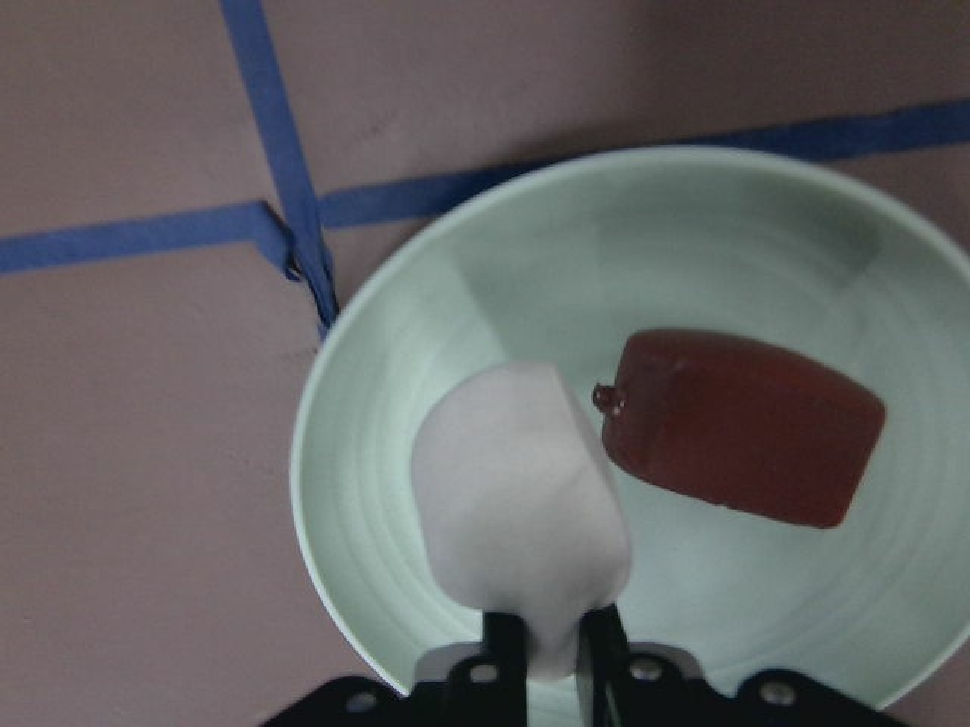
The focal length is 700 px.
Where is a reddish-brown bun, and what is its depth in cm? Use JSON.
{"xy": [743, 427], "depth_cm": 15.4}
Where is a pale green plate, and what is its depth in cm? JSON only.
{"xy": [455, 350], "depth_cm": 19.6}
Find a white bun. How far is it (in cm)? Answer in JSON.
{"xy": [516, 514], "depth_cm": 14.4}
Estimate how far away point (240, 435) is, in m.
0.221
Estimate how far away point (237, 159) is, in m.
0.184
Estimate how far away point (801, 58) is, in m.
0.164
